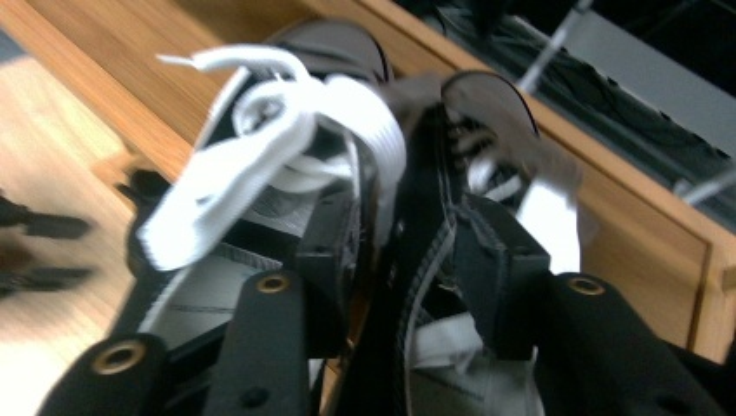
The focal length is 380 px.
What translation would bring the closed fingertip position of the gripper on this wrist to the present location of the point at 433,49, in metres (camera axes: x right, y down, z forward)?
(0.042, -0.129, 0.180)

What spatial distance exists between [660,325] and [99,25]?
1.241 ft

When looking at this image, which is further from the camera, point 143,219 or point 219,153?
point 143,219

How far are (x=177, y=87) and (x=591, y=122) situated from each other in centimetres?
193.5

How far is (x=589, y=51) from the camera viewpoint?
5.029 ft

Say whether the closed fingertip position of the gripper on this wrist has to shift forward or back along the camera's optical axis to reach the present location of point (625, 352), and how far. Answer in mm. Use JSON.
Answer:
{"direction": "back", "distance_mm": 59}

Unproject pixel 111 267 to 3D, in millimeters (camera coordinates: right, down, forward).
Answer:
(-230, 54, 337)

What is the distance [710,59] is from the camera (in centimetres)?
142.0

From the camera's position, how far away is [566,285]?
6.9 centimetres

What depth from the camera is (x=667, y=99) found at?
4.643ft

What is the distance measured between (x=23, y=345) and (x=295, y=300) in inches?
14.00

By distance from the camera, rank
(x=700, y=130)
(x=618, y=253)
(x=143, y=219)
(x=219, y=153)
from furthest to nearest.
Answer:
1. (x=700, y=130)
2. (x=143, y=219)
3. (x=618, y=253)
4. (x=219, y=153)

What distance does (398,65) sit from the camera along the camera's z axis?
0.28 meters

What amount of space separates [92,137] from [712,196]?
2.15 metres

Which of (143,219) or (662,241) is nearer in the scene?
(662,241)

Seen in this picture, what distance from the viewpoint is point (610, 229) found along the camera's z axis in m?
0.24

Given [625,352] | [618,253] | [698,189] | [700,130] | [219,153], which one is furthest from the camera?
[698,189]

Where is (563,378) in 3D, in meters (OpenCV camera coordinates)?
(0.032, 0.028, 0.061)

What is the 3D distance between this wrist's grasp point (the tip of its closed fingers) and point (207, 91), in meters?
0.17

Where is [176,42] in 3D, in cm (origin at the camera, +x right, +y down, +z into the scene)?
(-12.2, -10.6, 24.0)

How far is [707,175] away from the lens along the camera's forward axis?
1569 millimetres

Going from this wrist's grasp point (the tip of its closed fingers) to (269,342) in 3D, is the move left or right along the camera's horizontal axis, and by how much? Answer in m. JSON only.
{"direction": "left", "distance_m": 0.024}

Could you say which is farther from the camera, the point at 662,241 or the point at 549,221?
the point at 662,241

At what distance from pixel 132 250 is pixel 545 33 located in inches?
83.42

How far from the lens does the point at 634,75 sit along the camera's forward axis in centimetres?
146.3

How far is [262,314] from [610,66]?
185.0cm

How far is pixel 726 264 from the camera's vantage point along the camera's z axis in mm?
241
